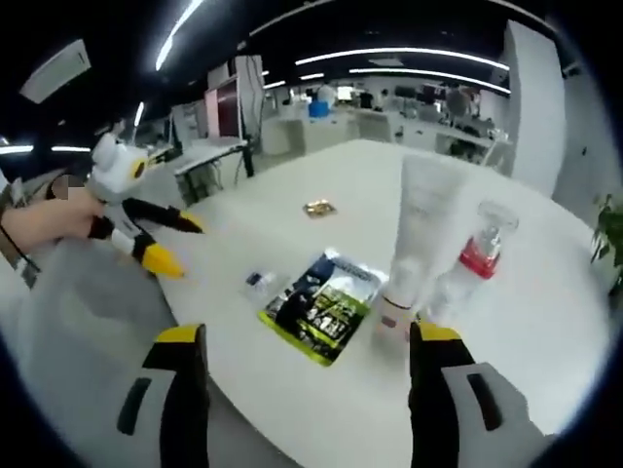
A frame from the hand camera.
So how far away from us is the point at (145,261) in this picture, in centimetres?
17.6 centimeters.
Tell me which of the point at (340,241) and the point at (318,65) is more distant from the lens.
The point at (318,65).
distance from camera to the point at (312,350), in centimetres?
20.8 centimeters.
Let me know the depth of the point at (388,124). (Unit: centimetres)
166.1 centimeters.
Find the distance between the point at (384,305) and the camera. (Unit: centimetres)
17.0 centimeters.
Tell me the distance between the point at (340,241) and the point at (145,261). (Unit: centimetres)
30.5 centimeters.
